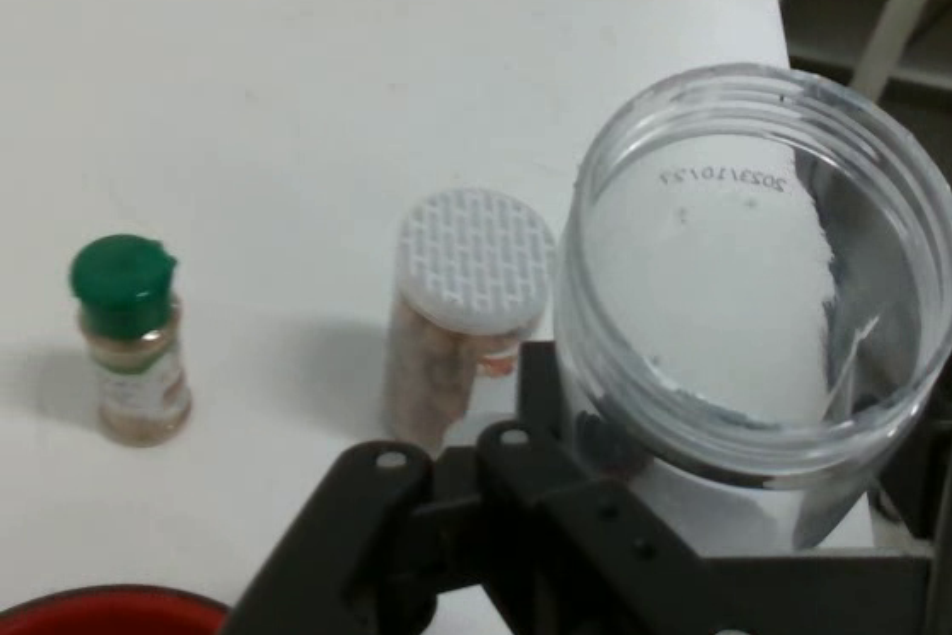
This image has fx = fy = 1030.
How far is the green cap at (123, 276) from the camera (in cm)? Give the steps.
Real size ≈ 3.9 cm
Opposite edges: (123, 235), (123, 337)
Size in pixels = 337 − 235 = 102 px
Distance = focal length × real size / size in pixels = 1030 × 3.9 / 102 = 39.4 cm
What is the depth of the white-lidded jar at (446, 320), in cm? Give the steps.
Real size ≈ 5.8 cm
Opposite edges: (392, 315), (531, 328)
Size in pixels = √((531 − 392)² + (328 − 315)²) = 140 px
Distance = focal length × real size / size in pixels = 1030 × 5.8 / 140 = 42.7 cm
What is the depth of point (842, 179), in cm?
18.6
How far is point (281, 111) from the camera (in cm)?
59.9
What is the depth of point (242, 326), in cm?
50.0
